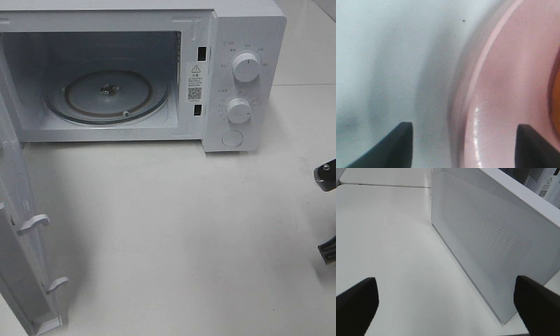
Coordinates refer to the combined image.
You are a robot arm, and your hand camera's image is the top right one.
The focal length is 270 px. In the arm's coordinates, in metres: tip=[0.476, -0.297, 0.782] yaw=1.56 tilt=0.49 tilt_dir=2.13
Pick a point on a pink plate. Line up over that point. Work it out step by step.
Pink plate: at (511, 115)
Spot straight below the gripper: (444, 125)
Offset right in the picture ≈ 0.042 m
Offset up in the picture ≈ 0.001 m
Picture right, in the arm's axes = (cos(yaw), sin(yaw)) = (cos(1.56), sin(1.56)) = (0.011, 1.000)
Picture up, in the arm's axes = (-sin(yaw), cos(yaw)) = (-1.000, 0.011)
Move = offset right × picture right + offset up × picture up = 0.042 × (0.011, 1.000) + 0.001 × (-1.000, 0.011) = (-0.001, 0.042) m
New position = tip + move = (0.476, -0.297) + (-0.001, 0.042) = (0.475, -0.255) m
Distance to move = √((-0.001)² + 0.042²) = 0.042 m
Lined up to begin with (within 0.02 m)? 0.042 ≥ 0.02, so no
